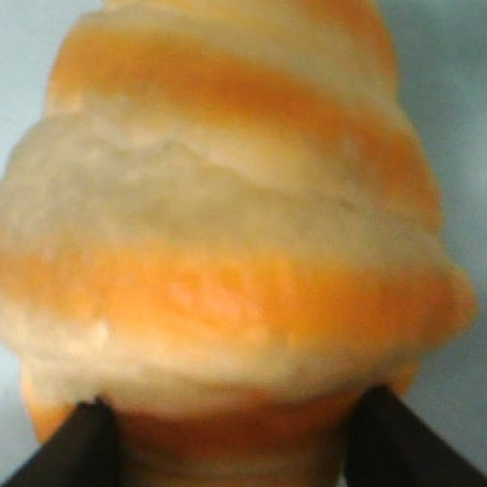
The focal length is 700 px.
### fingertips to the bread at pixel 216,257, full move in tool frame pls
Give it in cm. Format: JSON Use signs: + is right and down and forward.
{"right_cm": 0, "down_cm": -4, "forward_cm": -1}

